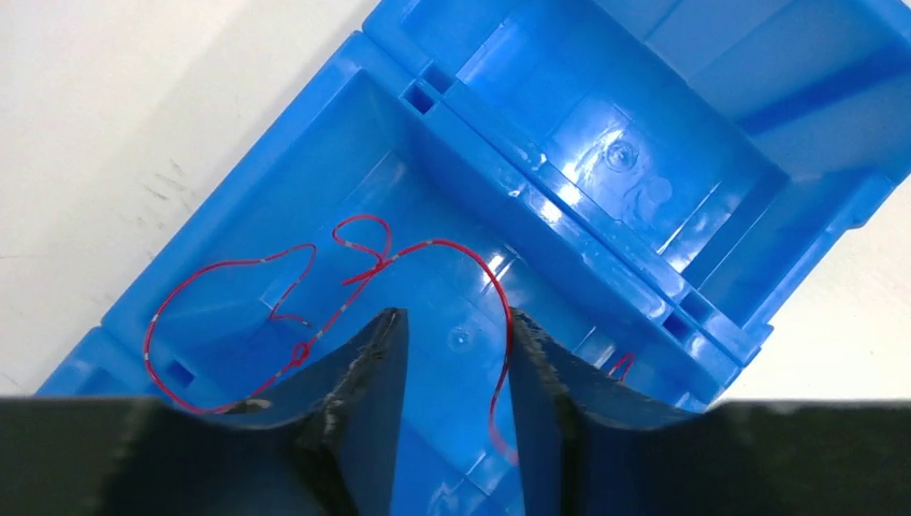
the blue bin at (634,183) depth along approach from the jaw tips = 14.4 cm
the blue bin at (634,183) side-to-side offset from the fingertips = 10.9 cm right
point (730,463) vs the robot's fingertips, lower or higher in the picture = lower
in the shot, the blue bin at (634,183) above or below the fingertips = above
